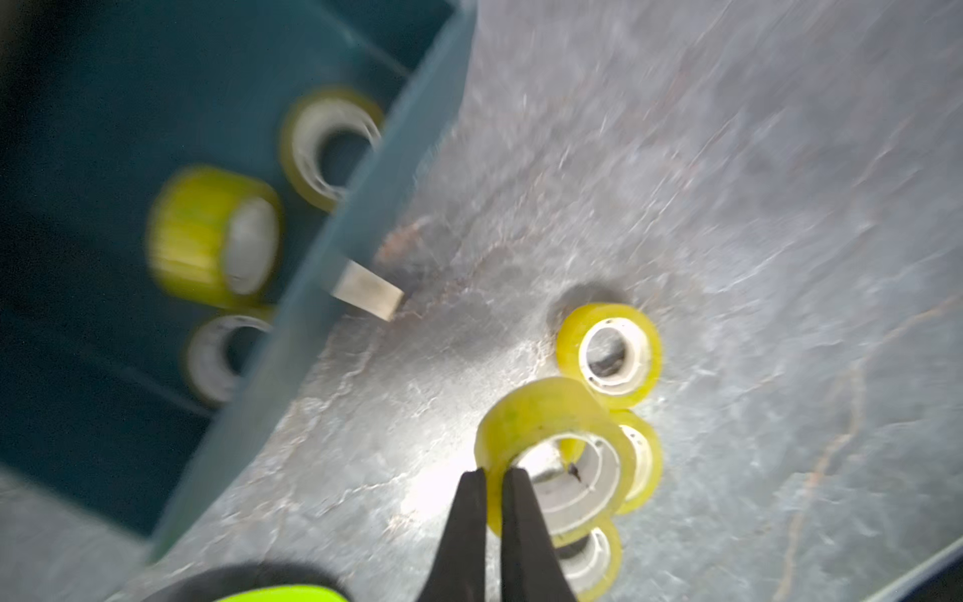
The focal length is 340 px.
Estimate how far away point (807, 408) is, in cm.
19.6
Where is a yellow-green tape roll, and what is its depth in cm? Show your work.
Location: (215, 216)
Edge pixels: (195, 301), (232, 173)
Apparent size = √((232 - 195)² + (301 - 173)²) = 133 px
Actual size ≈ 4.5 cm
Depth = focal length · actual size / apparent size = 340 · 4.5 / 133 = 11.5 cm
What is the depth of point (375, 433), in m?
0.169
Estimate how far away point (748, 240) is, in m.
0.186
